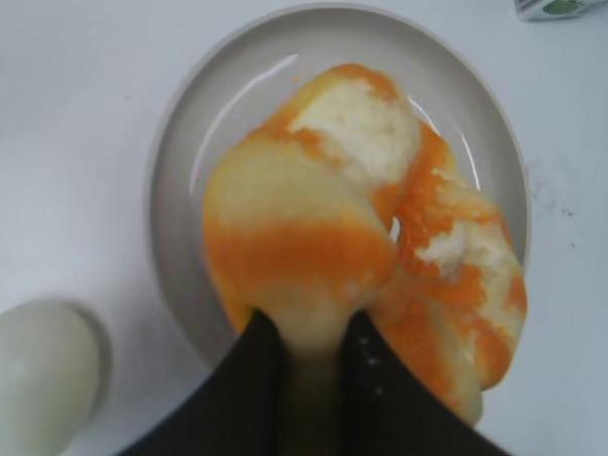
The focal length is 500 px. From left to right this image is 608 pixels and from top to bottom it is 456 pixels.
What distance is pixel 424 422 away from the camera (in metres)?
0.07

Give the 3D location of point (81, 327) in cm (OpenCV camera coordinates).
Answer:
(-9.1, 4.1, 20.7)

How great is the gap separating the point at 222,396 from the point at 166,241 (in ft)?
0.53

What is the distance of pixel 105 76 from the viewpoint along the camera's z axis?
24.1 centimetres

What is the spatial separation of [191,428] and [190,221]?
179 mm

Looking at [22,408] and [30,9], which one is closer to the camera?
[22,408]

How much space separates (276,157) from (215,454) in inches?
2.70

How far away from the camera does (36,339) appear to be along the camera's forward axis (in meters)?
0.19

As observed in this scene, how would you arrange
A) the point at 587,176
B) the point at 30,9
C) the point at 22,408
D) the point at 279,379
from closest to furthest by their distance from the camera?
the point at 279,379, the point at 22,408, the point at 30,9, the point at 587,176

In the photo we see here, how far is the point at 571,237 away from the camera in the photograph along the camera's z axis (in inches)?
13.30

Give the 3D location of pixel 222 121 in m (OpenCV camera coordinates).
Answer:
(-0.042, -0.055, 0.254)

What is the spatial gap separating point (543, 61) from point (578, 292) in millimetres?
158

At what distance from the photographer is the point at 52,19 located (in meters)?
0.23

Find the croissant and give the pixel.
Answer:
[369, 229]

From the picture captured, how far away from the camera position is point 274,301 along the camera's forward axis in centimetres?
10.2

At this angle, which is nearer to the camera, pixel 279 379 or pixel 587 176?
pixel 279 379

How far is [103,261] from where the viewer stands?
0.23 m

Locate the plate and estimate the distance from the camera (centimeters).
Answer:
(202, 117), 24.7 centimeters

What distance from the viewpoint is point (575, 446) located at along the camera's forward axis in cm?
32.6
